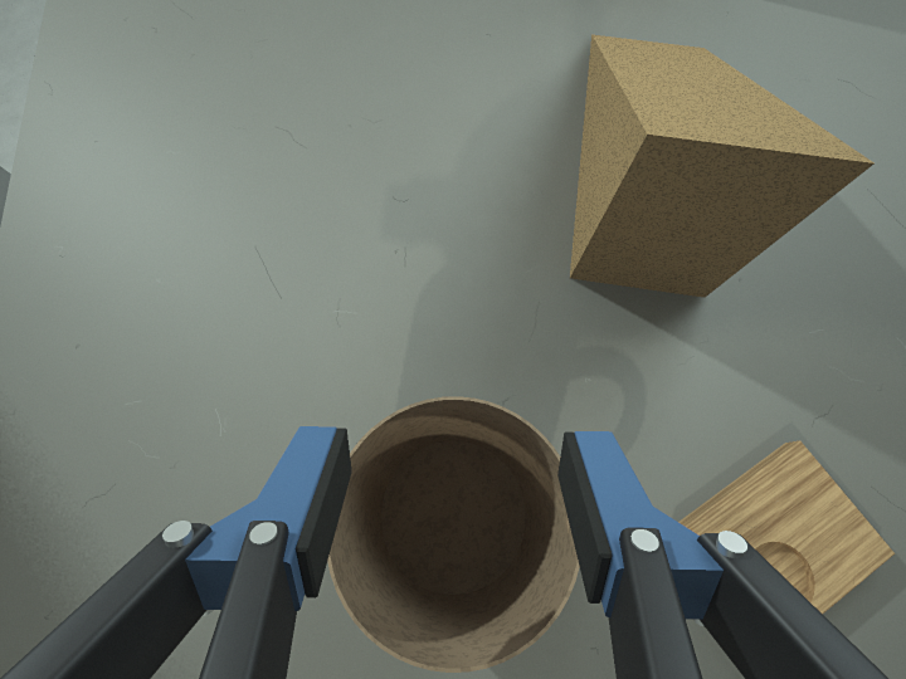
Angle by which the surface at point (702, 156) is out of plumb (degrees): 0
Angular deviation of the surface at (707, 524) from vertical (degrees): 90
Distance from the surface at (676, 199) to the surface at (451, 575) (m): 0.183
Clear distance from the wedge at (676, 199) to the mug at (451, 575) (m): 0.099
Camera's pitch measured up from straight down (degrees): 18
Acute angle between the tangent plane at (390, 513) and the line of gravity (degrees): 90
